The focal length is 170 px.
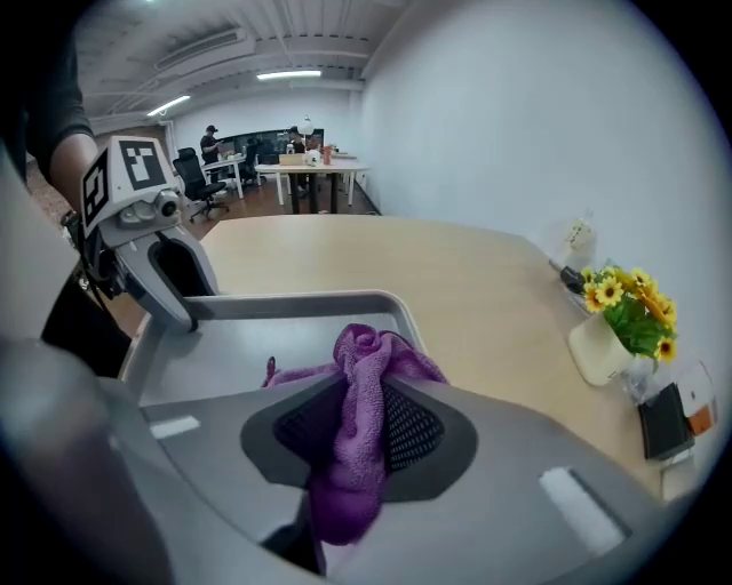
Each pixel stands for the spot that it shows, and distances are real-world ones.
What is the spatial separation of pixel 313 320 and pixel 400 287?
0.393ft

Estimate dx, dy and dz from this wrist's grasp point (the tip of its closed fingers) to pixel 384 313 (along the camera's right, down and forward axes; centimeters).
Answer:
(2.6, -2.8, 6.0)

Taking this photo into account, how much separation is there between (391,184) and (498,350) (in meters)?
2.099

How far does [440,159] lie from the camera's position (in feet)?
3.164

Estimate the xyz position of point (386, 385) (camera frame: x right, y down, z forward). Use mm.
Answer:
(11, 54, 87)

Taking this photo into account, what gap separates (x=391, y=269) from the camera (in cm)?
24.9

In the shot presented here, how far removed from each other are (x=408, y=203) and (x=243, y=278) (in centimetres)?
163.4

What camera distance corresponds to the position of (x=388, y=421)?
85 millimetres

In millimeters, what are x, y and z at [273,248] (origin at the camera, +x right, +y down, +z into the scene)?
(-147, -63, 253)

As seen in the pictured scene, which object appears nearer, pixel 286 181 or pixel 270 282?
pixel 270 282

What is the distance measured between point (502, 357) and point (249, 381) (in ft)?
0.823

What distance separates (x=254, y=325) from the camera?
0.141 meters

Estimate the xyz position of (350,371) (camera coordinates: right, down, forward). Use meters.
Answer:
(-0.009, 0.049, 0.095)

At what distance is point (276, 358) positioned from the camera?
0.124 metres

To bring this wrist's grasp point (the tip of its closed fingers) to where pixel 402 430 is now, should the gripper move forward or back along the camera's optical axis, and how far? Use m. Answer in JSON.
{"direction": "back", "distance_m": 0.032}

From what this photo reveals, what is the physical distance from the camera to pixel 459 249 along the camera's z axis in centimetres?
33.0

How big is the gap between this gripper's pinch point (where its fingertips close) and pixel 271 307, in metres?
0.097

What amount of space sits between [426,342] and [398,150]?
2054mm

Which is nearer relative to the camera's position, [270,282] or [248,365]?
[248,365]

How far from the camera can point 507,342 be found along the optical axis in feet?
0.570

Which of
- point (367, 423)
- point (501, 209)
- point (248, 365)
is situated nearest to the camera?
point (367, 423)

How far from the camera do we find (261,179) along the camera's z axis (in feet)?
10.807

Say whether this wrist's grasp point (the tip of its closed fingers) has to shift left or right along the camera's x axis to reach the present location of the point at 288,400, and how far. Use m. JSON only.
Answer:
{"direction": "left", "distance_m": 0.027}

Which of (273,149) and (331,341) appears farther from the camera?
(273,149)

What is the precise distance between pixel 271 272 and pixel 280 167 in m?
1.333

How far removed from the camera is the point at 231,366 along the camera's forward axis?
0.112 meters

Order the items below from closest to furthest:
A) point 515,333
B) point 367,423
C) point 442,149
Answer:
point 367,423 < point 515,333 < point 442,149
